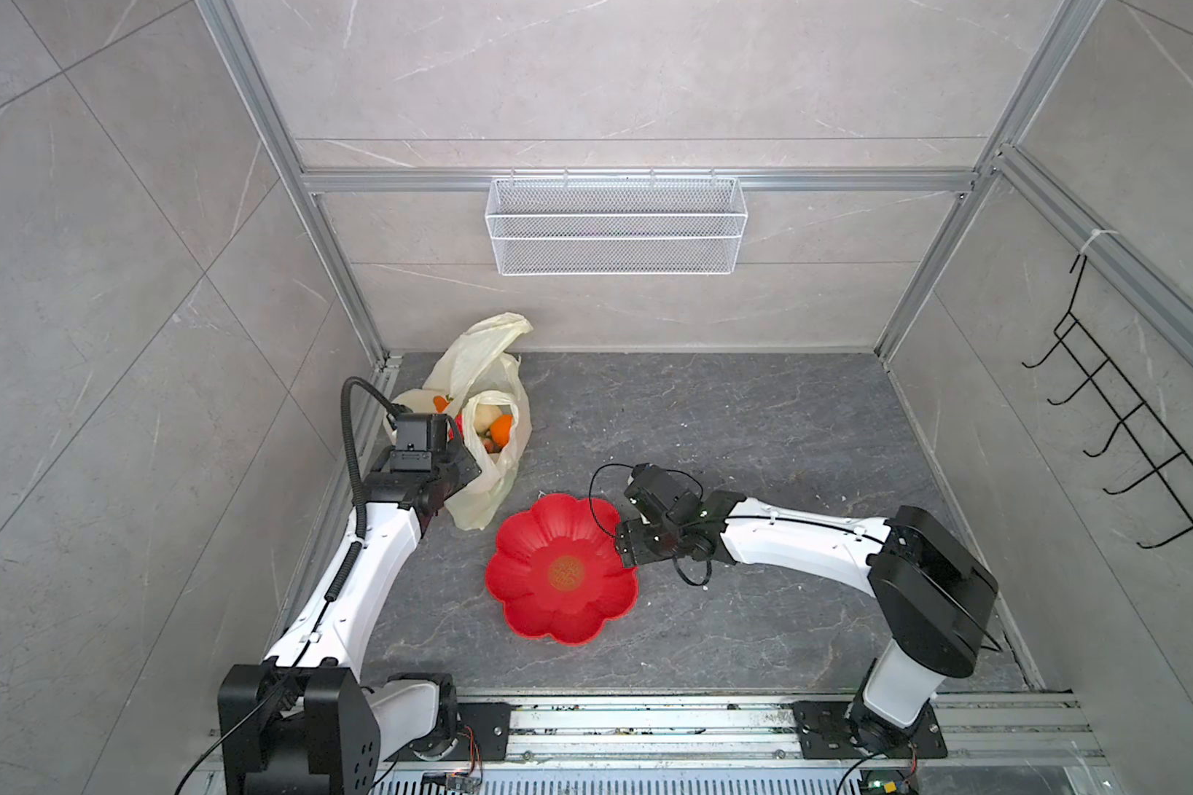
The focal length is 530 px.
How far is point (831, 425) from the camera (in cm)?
110.0
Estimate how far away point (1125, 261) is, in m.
0.671
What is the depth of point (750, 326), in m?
1.214
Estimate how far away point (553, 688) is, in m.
0.800
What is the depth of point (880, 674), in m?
0.596
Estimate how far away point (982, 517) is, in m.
0.978
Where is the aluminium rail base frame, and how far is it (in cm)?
(730, 752), 74.3 cm
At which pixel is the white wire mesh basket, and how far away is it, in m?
(527, 232), 0.899 m
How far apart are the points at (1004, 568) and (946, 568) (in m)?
0.602
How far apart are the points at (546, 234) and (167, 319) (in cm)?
53.8
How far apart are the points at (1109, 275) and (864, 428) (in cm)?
48.0
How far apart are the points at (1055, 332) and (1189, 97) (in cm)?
31.2
